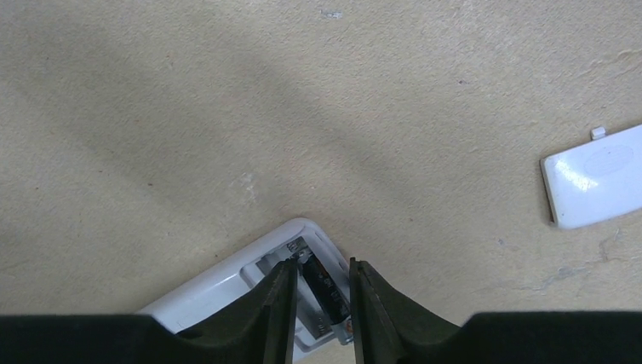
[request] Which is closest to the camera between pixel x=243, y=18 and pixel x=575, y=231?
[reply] pixel x=243, y=18
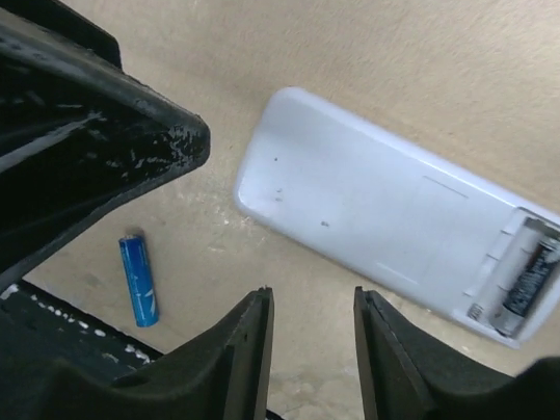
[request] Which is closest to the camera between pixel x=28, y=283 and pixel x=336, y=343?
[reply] pixel x=336, y=343
